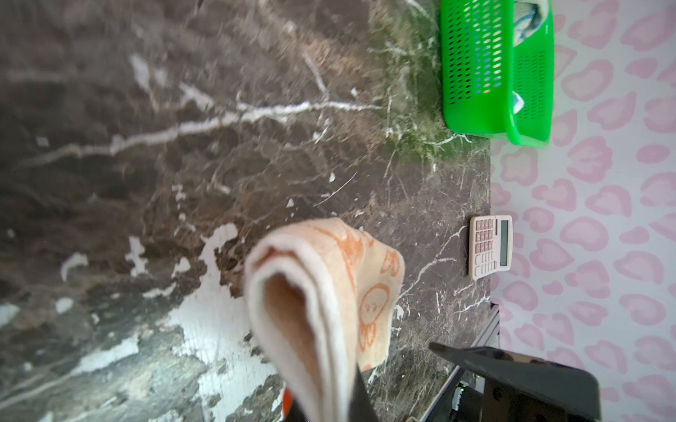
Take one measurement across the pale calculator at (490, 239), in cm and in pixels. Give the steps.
True span: about 11.6 cm
Edges: (490, 215), (490, 273)
Span in the image = 273 - 215 = 58 px
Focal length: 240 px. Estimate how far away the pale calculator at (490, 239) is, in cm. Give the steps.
Distance from the camera = focal length * true span / span in the image = 240 * 11.6 / 58 = 48.0 cm
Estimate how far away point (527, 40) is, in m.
0.513
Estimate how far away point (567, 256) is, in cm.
54.2
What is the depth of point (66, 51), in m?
0.114
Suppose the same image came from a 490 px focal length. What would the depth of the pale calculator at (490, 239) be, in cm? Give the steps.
Distance from the camera = focal length * true span / span in the image = 490 * 11.6 / 58 = 98.0 cm
